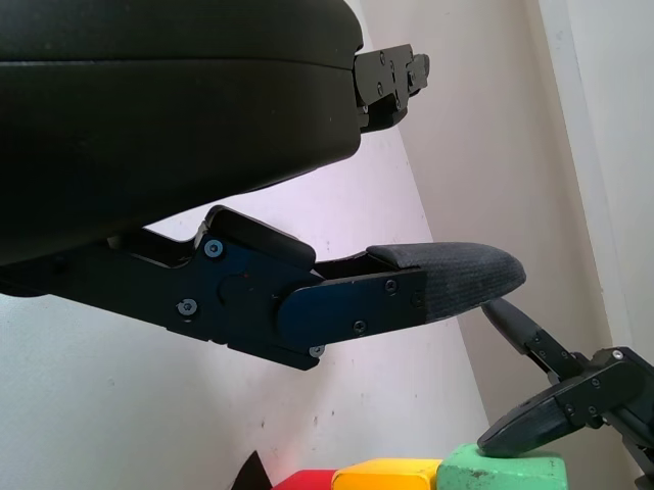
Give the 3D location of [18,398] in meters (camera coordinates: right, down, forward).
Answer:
(-0.096, 0.049, 0.124)

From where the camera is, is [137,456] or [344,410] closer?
[137,456]

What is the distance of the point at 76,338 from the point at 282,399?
124 millimetres

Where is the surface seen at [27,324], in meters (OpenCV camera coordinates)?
(-0.098, 0.027, 0.130)

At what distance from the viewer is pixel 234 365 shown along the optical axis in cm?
20.6

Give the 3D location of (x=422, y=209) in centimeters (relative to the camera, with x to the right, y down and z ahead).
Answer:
(14.3, -4.7, 59.4)

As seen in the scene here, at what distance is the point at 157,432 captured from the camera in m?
0.16

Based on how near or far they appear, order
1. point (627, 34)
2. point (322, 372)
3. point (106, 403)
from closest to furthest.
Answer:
1. point (106, 403)
2. point (322, 372)
3. point (627, 34)

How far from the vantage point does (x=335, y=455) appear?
266 millimetres

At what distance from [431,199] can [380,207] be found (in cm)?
17.0

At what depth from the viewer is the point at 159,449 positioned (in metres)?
0.16

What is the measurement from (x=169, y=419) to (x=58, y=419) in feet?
0.15

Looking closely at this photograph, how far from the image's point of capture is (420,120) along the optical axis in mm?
554

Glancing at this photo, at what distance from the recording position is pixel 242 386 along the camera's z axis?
0.21 meters

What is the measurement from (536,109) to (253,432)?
0.50 m

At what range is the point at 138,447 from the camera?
153 mm

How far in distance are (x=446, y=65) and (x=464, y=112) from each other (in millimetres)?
65

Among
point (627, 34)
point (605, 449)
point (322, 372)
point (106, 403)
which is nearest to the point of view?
point (106, 403)

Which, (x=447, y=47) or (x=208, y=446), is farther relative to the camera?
(x=447, y=47)

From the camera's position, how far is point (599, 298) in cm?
55.5

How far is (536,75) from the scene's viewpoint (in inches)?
19.29

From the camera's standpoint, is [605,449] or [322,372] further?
[605,449]

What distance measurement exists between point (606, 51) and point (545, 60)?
0.07 metres
